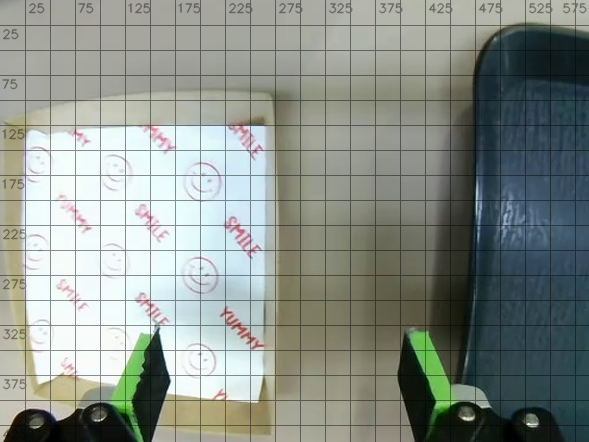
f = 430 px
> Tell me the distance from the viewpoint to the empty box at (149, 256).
19.6 centimetres
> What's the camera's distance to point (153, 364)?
12.2 centimetres
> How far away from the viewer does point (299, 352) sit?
19.6 centimetres
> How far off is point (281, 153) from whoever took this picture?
18.5 centimetres
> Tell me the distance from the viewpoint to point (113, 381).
20.7 centimetres
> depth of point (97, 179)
19.4 centimetres
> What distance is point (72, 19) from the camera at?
18.6 centimetres
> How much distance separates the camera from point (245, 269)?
19.2 centimetres
